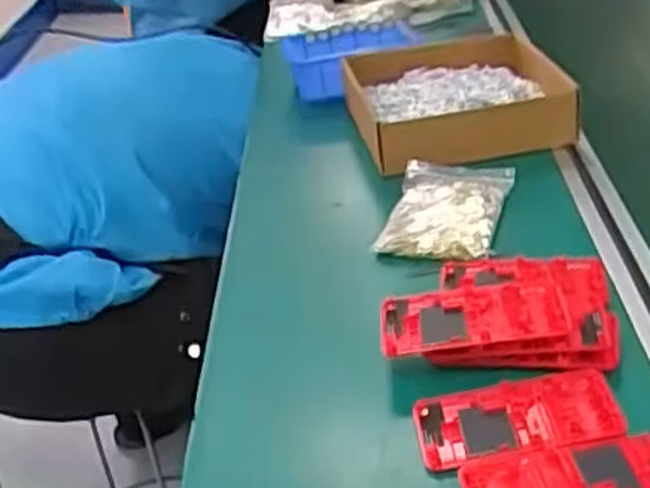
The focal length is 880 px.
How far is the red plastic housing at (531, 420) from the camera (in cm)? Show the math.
Edge pixels: (416, 440), (615, 398)
True size ≈ 12.5 cm
Size in the image = √((615 − 416)² + (440 − 398)²) = 203 px
Depth = focal length × true size ÷ size in the image = 880 × 12.5 ÷ 203 = 54.2 cm
